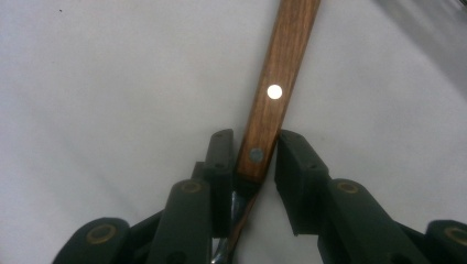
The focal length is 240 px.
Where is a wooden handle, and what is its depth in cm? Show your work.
Position in the image: (299, 12)
Opposite edges: (259, 83), (291, 92)
Span in the image = √((291 - 259)² + (92 - 83)²) = 33 px
Actual span ≈ 1.4 cm
Depth = focal length × actual span / span in the image = 240 × 1.4 / 33 = 10.2 cm
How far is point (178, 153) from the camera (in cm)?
11.4
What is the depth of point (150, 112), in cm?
11.4
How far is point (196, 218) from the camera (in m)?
0.056
